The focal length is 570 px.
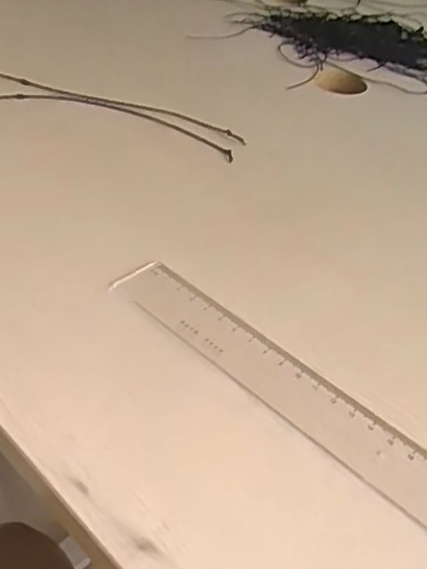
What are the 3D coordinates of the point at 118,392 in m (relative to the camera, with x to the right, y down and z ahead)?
(-0.040, 0.046, 0.240)

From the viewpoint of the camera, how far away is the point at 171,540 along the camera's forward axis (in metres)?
0.20

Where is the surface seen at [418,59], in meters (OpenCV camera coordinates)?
(0.205, -0.226, 0.584)

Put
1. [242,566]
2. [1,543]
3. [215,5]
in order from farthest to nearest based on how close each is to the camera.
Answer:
1. [215,5]
2. [1,543]
3. [242,566]

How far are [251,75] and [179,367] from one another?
14.83 inches

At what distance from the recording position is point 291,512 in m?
0.21

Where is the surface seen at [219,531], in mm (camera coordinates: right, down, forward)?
(2, 89, 200)

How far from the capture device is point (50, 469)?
211 millimetres

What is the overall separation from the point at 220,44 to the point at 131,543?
52.7 cm

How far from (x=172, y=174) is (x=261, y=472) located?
0.29 metres

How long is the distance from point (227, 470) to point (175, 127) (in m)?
0.28

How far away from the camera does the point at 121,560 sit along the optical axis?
0.19 m

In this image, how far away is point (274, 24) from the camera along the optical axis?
2.067 feet

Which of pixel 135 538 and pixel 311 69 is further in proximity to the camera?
pixel 311 69

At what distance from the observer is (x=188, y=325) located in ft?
0.90

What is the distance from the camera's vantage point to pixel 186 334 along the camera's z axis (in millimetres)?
267

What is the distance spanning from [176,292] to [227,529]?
126 mm

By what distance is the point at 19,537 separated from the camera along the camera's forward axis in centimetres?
44.7

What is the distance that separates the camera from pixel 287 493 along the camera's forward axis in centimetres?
21.1

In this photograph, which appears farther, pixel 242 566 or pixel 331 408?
pixel 331 408

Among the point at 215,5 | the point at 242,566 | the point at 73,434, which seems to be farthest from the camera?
the point at 215,5

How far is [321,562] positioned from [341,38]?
0.54m

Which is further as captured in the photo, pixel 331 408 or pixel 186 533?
pixel 331 408
